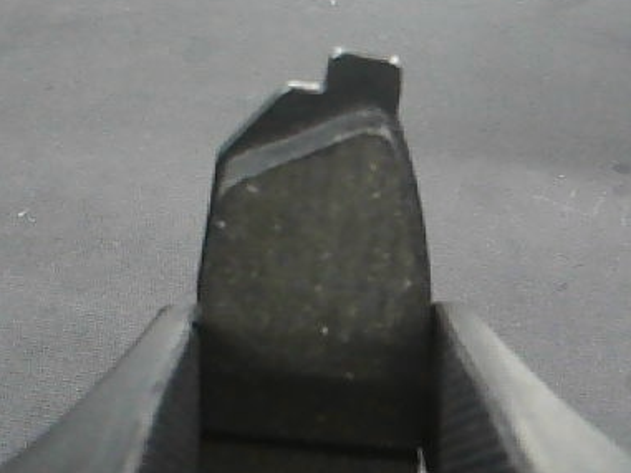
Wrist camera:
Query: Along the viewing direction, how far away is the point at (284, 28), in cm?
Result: around 78.9 cm
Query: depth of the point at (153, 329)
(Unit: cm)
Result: around 12.1 cm
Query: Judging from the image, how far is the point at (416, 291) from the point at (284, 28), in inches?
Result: around 27.3 in
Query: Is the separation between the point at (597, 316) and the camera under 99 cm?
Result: yes
